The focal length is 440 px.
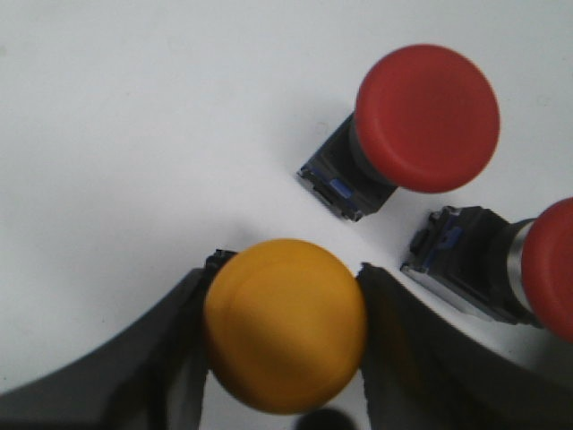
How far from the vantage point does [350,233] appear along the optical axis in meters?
0.184

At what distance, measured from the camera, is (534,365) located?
189 mm

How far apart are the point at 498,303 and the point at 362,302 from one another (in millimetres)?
61

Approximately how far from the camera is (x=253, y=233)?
7.00 inches

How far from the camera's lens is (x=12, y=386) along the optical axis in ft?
0.513

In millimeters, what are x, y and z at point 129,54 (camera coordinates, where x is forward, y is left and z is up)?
(180, 64, 57)

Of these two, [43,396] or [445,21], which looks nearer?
[43,396]

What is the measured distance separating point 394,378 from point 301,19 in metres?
0.154

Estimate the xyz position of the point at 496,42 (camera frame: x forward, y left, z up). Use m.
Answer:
(0.208, -0.098, 0.072)

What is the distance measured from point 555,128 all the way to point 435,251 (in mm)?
97

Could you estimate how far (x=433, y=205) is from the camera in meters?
0.192

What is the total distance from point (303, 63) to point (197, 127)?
54 millimetres

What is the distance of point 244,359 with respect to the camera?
0.096 m

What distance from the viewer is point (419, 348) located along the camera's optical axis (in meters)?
0.081

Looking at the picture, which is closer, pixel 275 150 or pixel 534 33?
pixel 275 150

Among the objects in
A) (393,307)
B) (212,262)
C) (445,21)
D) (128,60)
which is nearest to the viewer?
(393,307)

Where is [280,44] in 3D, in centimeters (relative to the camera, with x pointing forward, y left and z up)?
(19.0, 0.3, 6.5)

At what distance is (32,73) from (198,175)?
75 mm

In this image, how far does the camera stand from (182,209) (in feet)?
0.572

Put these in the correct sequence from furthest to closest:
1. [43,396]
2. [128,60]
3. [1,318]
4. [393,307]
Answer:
[128,60] > [1,318] > [393,307] > [43,396]

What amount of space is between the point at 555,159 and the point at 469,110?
11.7 centimetres

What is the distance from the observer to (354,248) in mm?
184
